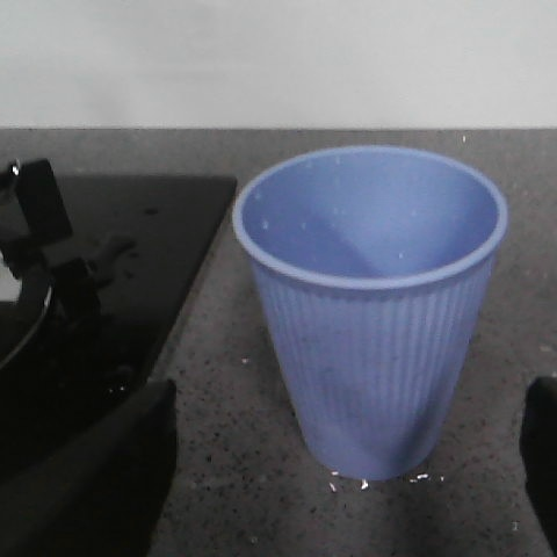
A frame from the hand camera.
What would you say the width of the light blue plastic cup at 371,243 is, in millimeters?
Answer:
~70 mm.
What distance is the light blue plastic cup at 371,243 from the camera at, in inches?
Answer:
~8.5 in.
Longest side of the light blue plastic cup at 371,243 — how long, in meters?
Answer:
~0.106 m.
